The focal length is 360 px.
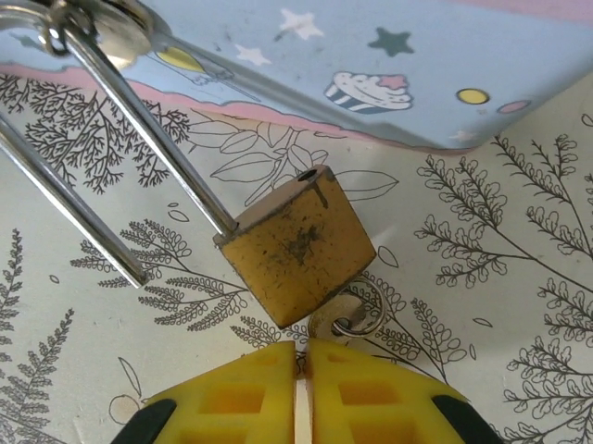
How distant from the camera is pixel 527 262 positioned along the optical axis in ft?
0.31

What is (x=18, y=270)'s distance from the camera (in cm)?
10.1

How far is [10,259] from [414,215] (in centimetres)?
11.4

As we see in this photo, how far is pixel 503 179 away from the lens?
9.5 centimetres

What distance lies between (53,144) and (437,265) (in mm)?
113

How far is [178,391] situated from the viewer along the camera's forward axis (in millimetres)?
67

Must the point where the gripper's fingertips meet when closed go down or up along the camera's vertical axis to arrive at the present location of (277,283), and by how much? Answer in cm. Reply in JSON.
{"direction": "up", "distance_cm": 2.2}

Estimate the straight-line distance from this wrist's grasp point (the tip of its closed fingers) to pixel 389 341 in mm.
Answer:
23

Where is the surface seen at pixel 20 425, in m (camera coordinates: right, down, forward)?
(-0.076, 0.055, 0.098)

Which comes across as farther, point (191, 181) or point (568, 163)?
point (568, 163)

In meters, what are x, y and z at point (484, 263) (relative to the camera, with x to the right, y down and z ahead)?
(0.048, 0.011, 0.094)

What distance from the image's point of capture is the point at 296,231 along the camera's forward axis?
0.08 m

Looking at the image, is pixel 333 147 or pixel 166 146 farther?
pixel 333 147

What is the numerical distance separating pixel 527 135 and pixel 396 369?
7.1 centimetres

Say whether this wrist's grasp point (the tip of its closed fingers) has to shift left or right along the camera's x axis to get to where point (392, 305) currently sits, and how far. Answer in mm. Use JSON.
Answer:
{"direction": "right", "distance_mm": 23}

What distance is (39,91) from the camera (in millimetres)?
105

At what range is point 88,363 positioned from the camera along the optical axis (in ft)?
0.32

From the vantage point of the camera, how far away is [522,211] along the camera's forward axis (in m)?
0.09

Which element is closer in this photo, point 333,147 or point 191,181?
point 191,181

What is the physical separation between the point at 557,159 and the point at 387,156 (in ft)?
0.15

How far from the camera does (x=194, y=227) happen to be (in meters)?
0.10

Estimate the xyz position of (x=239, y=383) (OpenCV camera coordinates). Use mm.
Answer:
(-12, 32, 71)

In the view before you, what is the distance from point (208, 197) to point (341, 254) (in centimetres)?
3.1

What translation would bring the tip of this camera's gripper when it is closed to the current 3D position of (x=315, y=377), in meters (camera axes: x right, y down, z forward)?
(0.002, -0.004, -0.021)
